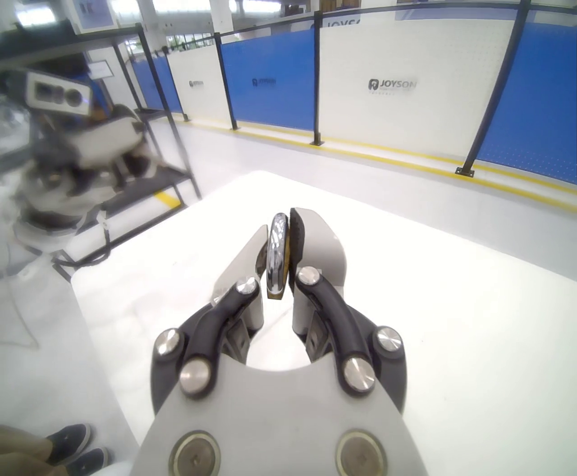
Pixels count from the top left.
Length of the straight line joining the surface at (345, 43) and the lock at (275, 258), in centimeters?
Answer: My estimate is 237.8 centimeters.
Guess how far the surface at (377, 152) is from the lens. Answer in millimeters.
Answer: Estimated at 2111 millimeters.
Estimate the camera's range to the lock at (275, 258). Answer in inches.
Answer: About 4.1 inches from the camera.
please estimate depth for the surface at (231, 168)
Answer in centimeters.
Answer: Depth: 237.6 centimeters.
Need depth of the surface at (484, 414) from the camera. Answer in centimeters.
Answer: Close to 22.4 centimeters.
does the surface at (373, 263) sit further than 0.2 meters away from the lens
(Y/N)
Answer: Y.
